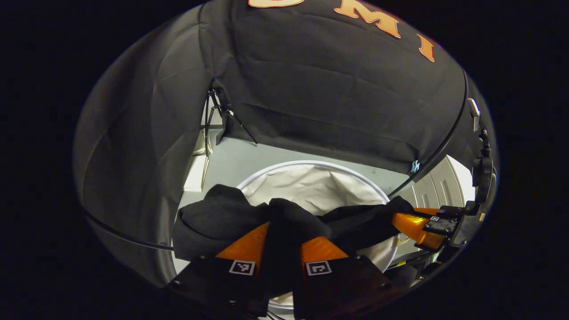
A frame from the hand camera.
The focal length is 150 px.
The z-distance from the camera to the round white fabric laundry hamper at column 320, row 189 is 43.2 cm.
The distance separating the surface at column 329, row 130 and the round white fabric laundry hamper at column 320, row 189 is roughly 54.7 cm.
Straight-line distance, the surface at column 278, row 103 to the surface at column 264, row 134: 31.1 cm.
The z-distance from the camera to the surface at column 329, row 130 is 83.9 cm.
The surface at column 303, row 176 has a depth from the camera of 38.6 cm.
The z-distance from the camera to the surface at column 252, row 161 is 93.0 cm.
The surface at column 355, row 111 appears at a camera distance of 66.2 cm.
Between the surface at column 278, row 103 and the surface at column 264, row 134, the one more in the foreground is the surface at column 278, row 103.
